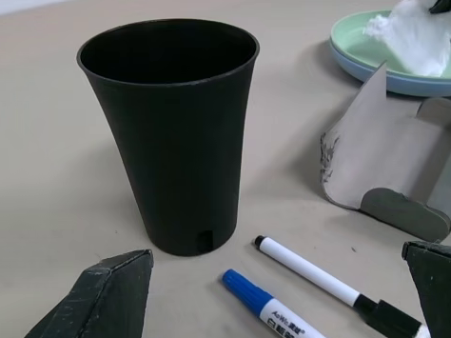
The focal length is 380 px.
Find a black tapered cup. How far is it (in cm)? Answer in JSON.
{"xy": [170, 129], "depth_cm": 15.4}
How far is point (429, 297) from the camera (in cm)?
9.3
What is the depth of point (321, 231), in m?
0.236
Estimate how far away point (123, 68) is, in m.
0.186
